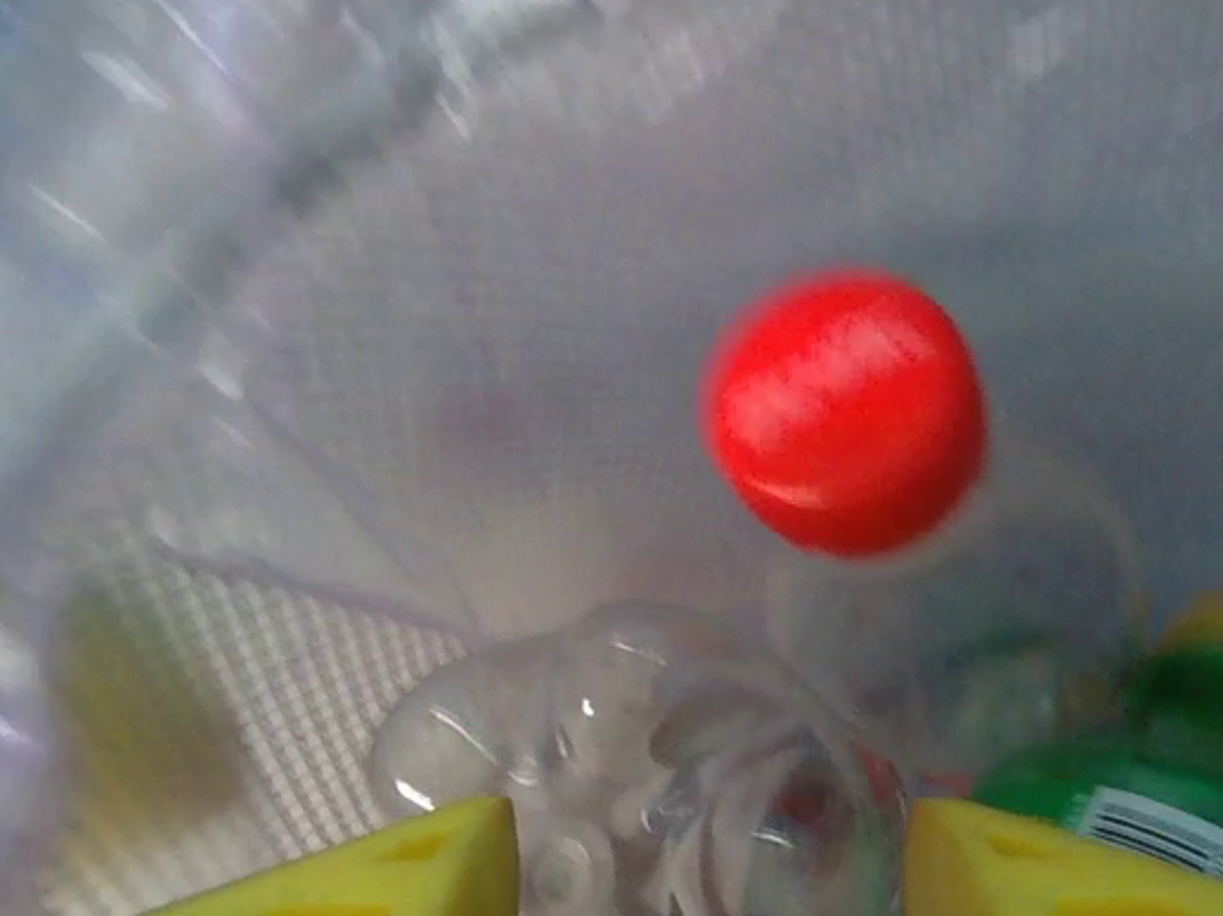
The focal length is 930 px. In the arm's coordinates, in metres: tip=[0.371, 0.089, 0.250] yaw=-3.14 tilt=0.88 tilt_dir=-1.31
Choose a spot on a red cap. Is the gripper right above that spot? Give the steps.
Red cap: at (848, 413)
Going straight down, the gripper lands at: (735, 850)
Offset right in the picture ~ 0.018 m
Offset up in the picture ~ 0.040 m
Picture right, in the arm's axes = (cos(yaw), sin(yaw)) = (cos(-3.14), sin(-3.14)) = (-1.000, -0.002)
Picture up, in the arm's axes = (-sin(yaw), cos(yaw)) = (0.002, -1.000)
Move = offset right * picture right + offset up * picture up = 0.018 * (-1.000, -0.002) + 0.040 * (0.002, -1.000) = (-0.018, -0.040) m
Goal = tip + move = (0.371, 0.089) + (-0.018, -0.040) = (0.353, 0.049) m
Distance to move = sqrt((-0.018)**2 + (-0.040)**2) = 0.044 m
Lined up (within 0.02 m)? 0.044 >= 0.02, so no
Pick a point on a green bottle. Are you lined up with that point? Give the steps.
Green bottle: at (1214, 777)
Going straight down, the gripper lands at: (735, 850)
Offset right in the picture ~ 0.054 m
Offset up in the picture ~ 0.009 m
Picture right, in the arm's axes = (cos(yaw), sin(yaw)) = (cos(-3.14), sin(-3.14)) = (-1.000, -0.002)
Picture up, in the arm's axes = (-sin(yaw), cos(yaw)) = (0.002, -1.000)
Move = offset right * picture right + offset up * picture up = 0.054 * (-1.000, -0.002) + 0.009 * (0.002, -1.000) = (-0.054, -0.009) m
Goal = tip + move = (0.371, 0.089) + (-0.054, -0.009) = (0.317, 0.080) m
Distance to move = sqrt((-0.054)**2 + (-0.009)**2) = 0.055 m
Lined up (within 0.02 m)? 0.055 >= 0.02, so no
